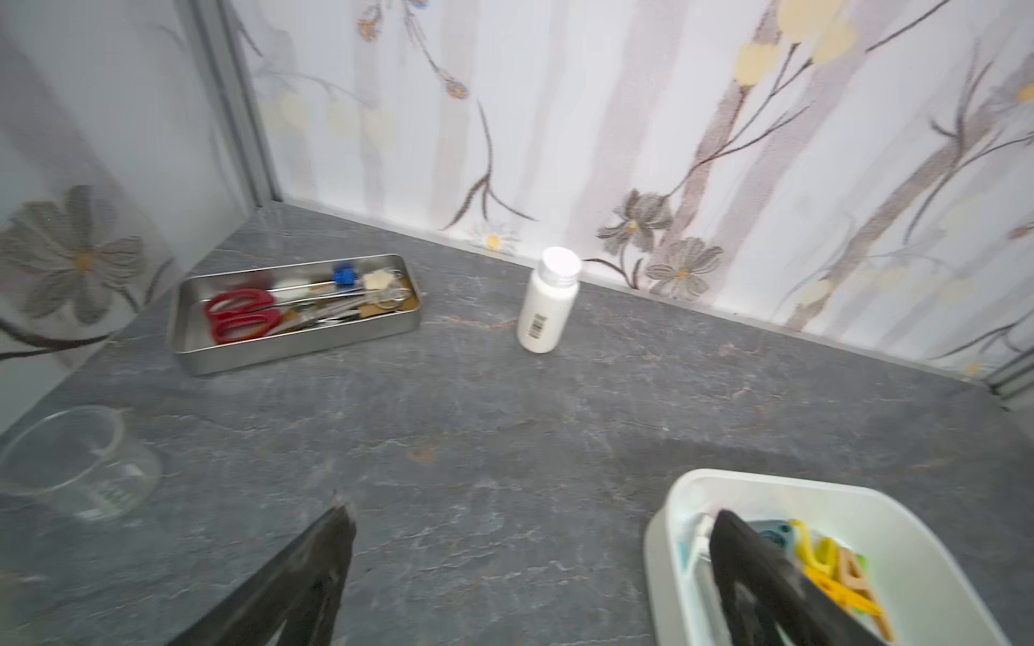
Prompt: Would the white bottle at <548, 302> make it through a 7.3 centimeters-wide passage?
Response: yes

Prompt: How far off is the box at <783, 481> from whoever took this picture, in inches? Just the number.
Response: 11.6

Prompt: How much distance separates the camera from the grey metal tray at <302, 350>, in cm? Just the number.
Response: 33.7

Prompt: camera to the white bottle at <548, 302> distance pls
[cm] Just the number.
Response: 35.2

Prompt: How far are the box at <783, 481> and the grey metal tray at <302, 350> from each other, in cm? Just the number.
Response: 43.2

